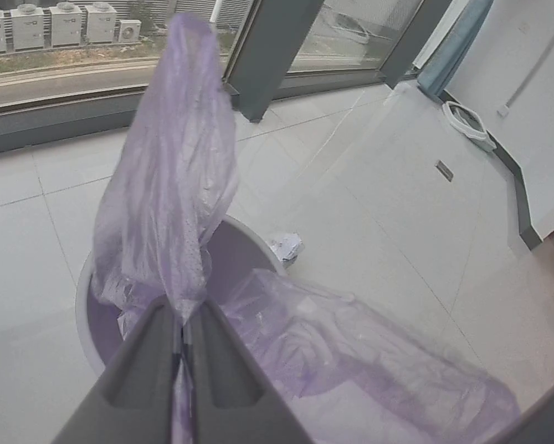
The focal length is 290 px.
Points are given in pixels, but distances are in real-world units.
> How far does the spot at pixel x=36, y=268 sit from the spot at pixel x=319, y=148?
89.2 centimetres
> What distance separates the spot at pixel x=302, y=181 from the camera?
85.6 centimetres
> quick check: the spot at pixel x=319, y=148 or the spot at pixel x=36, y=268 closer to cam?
the spot at pixel x=36, y=268
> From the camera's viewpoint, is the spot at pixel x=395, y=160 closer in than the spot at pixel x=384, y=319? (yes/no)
no
